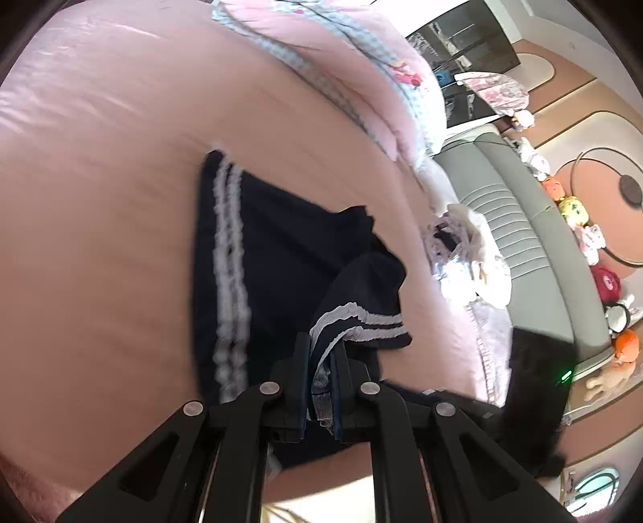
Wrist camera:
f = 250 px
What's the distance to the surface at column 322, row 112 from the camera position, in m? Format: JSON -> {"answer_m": 0.468}
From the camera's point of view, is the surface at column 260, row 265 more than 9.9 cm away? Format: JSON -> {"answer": true}
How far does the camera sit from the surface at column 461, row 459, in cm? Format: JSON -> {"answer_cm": 4.3}
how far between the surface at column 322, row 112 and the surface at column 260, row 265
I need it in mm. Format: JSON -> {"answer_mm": 441}
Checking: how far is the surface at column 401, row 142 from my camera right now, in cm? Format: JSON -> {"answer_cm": 64.5}
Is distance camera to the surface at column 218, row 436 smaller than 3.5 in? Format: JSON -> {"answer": true}
